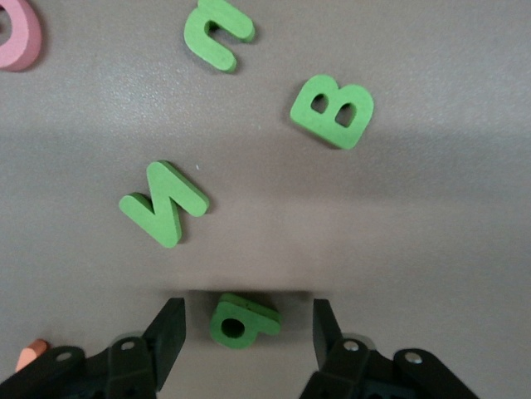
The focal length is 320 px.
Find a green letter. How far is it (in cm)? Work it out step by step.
Position in the image: (241, 319)
Edge pixels: (236, 348), (254, 302)
Span in pixels = √((254 − 236)² + (348 − 302)²) = 49 px
Real span ≈ 2.5 cm
Distance from the camera = focal length × real span / span in pixels = 320 × 2.5 / 49 = 16.3 cm
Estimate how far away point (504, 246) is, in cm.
15.1
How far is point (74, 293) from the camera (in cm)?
16.4
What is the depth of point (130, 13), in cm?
13.5
